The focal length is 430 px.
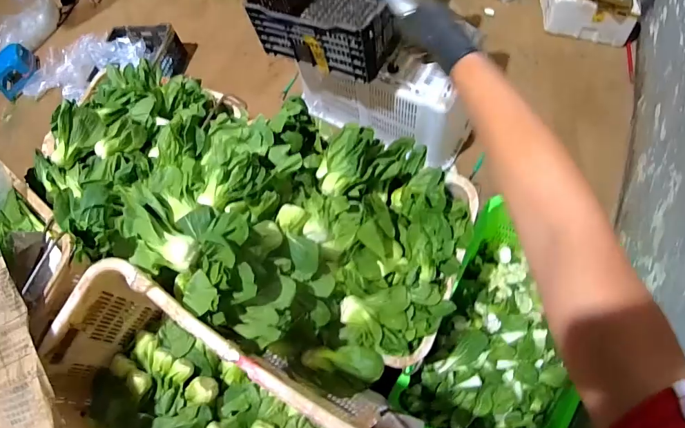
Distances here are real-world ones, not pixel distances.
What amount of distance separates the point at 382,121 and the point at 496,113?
117.3 cm

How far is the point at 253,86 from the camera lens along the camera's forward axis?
6.117ft

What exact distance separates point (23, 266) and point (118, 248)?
0.263 meters

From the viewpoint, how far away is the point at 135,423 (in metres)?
0.731

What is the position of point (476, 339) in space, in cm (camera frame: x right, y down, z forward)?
(37.3, 35.8, 111.6)

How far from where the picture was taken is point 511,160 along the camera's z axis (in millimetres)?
321

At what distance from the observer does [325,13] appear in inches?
52.70

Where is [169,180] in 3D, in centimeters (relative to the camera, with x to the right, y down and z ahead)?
(-33.9, -6.0, 78.6)

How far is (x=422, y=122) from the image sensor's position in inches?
52.89

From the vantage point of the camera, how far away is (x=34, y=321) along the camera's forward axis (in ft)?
2.204

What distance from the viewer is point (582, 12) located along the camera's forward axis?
1.578 meters

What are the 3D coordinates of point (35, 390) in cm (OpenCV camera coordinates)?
(-53.3, 34.0, 56.4)

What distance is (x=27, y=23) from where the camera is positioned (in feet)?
6.345

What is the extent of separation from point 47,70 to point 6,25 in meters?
0.515

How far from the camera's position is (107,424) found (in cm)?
74.7

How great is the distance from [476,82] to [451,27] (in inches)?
4.03
